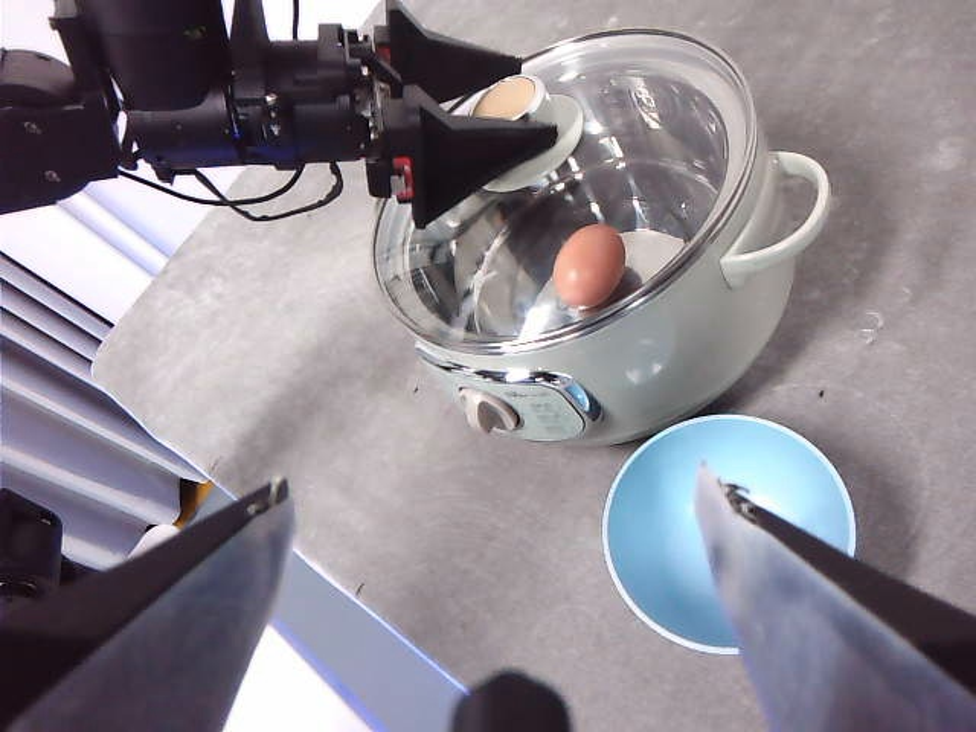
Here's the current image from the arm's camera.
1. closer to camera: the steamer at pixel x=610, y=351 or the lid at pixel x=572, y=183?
Should be the steamer.
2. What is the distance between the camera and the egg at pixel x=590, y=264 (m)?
0.418m or so.
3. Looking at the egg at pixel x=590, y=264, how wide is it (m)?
Somewhere near 0.041m.
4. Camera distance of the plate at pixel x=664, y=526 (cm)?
38.1cm or so.
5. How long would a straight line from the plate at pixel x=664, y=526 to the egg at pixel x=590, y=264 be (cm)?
I'd say 15.9cm.
